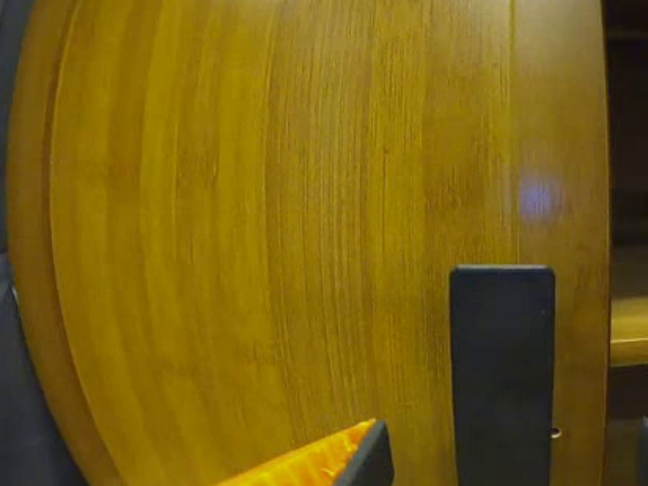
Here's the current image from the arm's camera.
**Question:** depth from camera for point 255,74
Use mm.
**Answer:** approximately 180 mm

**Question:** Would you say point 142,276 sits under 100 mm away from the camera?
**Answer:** no

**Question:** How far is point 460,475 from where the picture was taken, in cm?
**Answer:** approximately 14 cm

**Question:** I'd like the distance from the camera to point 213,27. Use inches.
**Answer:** approximately 7 in

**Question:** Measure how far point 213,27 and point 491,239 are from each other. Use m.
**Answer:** approximately 0.14 m

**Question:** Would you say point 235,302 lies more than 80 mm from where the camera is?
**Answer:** yes

